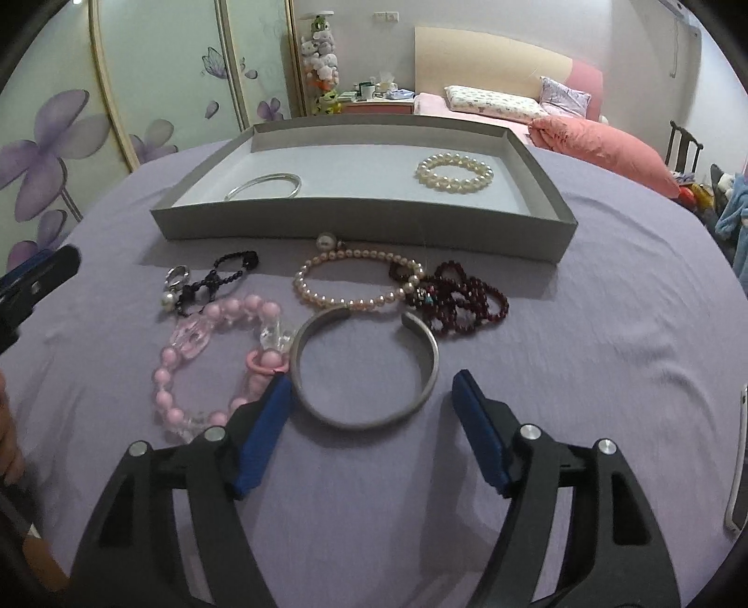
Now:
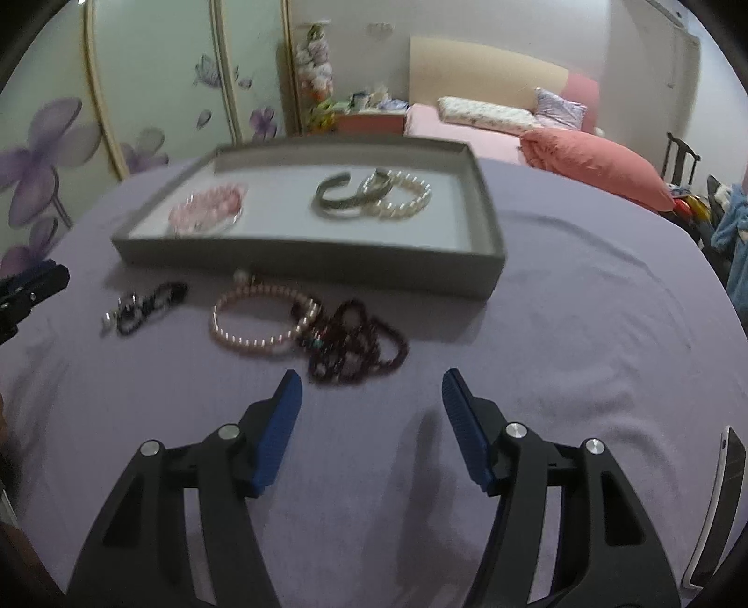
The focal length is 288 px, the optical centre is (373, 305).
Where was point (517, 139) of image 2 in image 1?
[525, 127]
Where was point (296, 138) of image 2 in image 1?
[341, 117]
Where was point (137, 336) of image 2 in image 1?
[198, 309]
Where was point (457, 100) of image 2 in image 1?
[464, 89]
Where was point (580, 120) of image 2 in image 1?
[585, 109]
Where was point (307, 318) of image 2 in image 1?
[418, 276]
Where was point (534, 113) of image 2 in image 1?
[540, 102]
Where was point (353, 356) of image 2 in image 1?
[463, 311]
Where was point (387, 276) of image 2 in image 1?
[479, 239]
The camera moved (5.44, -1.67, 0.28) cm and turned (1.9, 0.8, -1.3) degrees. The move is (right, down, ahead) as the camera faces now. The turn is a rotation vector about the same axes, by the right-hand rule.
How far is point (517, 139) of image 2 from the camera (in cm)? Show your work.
Same point in image 1: (525, 127)
Lens distortion: too large to triangulate
Depth: about 128.5 cm
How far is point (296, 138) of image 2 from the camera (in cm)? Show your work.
Same point in image 1: (341, 117)
Lens distortion: too large to triangulate
Depth: about 29.5 cm
